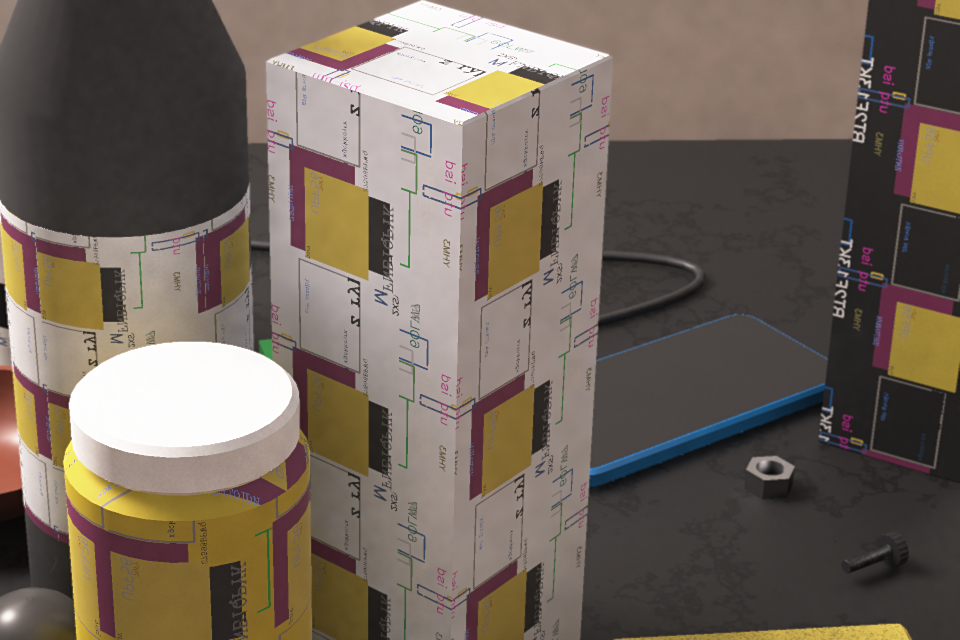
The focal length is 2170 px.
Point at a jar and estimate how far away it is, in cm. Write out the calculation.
Position in the image: (189, 498)
Edge pixels: (66, 493), (309, 490)
Size in pixels = sqrt((309 - 66)^2 + (493 - 490)^2) = 243 px
Actual size: about 6.6 cm
Distance = focal length * actual size / size in pixels = 2170 * 6.6 / 243 = 58.9 cm
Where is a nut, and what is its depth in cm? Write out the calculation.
Position in the image: (769, 477)
Edge pixels: (746, 475), (792, 479)
Size in pixels = sqrt((792 - 746)^2 + (479 - 475)^2) = 46 px
Actual size: about 1.7 cm
Distance = focal length * actual size / size in pixels = 2170 * 1.7 / 46 = 80.2 cm
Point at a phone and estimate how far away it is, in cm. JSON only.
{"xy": [696, 392], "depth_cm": 84.7}
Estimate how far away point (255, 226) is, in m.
0.991
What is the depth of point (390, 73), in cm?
60.0
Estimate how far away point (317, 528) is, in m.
0.667
